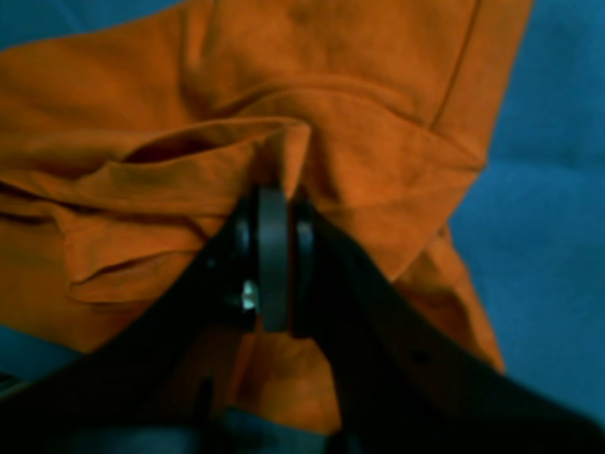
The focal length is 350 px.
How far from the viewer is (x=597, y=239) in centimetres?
13.3

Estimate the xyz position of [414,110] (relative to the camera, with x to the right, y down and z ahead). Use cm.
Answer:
(3.8, -4.0, 12.1)

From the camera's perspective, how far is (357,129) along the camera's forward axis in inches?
4.63

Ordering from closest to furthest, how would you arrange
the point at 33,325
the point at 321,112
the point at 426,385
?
1. the point at 426,385
2. the point at 321,112
3. the point at 33,325

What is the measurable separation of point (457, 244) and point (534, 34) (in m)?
0.086

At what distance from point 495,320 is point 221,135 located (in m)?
0.128

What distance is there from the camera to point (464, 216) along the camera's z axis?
143mm

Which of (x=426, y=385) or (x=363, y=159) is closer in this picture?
(x=426, y=385)

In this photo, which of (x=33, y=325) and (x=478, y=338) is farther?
(x=33, y=325)

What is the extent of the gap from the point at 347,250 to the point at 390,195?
4.3 centimetres

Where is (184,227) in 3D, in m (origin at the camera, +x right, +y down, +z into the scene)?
(-0.050, 0.000, 0.142)

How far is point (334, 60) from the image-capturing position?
12.3 cm

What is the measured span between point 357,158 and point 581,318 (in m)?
0.105

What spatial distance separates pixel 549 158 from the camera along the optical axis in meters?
0.136

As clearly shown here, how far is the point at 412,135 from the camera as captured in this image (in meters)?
0.120

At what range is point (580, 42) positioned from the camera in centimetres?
13.3

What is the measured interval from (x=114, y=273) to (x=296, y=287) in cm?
9.9

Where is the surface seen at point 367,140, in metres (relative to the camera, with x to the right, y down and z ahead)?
(0.022, -0.029, 0.118)

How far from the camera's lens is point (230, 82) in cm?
13.2

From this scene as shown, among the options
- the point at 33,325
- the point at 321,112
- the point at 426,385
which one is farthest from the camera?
the point at 33,325

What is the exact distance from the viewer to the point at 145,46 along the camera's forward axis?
0.143 metres

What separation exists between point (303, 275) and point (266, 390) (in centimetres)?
8.4
